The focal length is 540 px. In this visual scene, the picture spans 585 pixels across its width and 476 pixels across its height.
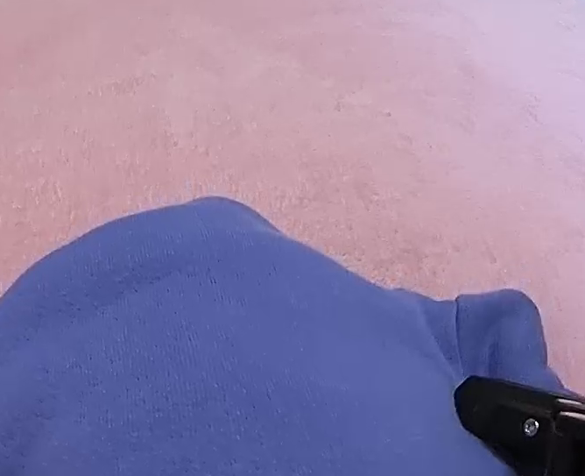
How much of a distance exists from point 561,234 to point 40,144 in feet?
0.830

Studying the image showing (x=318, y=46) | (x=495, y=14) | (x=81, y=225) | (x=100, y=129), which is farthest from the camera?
(x=495, y=14)

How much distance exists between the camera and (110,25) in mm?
342

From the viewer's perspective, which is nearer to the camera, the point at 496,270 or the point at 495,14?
the point at 496,270

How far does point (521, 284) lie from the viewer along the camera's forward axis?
21.0 centimetres

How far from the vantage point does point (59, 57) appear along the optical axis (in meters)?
0.307

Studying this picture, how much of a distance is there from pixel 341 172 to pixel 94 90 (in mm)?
144

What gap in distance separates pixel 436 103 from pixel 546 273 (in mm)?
127

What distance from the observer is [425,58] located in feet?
1.117

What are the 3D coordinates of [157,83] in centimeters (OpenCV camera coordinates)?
(-7.2, -8.7, 28.4)

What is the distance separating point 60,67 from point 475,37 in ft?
0.971

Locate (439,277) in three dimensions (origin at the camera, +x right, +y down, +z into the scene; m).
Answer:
(0.058, 0.014, 0.206)

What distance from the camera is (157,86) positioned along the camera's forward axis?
0.281 meters

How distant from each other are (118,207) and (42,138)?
72mm

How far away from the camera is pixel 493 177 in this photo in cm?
25.7

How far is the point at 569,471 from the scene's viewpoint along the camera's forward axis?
0.109 metres

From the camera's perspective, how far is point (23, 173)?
0.226m

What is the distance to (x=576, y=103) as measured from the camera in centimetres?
33.6

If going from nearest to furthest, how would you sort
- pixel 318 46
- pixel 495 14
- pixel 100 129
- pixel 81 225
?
1. pixel 81 225
2. pixel 100 129
3. pixel 318 46
4. pixel 495 14

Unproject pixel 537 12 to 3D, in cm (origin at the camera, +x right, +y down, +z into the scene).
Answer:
(23.9, -23.1, 46.0)

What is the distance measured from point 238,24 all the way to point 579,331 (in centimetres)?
28.1

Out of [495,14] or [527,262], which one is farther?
[495,14]

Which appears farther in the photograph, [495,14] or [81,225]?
[495,14]
